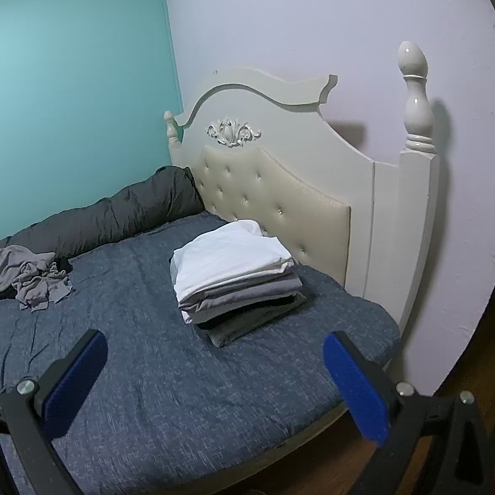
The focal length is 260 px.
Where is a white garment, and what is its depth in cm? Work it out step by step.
Location: (231, 253)
Opposite edges: (175, 271), (278, 241)
Size in pixels = √((278 - 175)² + (271 - 241)²) = 107 px
Actual size ≈ 24.8 cm
Depth = focal length × actual size / size in pixels = 260 × 24.8 / 107 = 60.3 cm
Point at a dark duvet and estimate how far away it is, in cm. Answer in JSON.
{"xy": [174, 409], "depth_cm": 42.9}
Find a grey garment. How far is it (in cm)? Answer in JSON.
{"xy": [236, 324], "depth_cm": 56.3}
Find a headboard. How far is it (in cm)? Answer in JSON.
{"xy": [261, 154], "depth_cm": 75.3}
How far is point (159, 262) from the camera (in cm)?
98.9
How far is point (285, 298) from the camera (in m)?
0.575
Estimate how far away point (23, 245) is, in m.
1.064
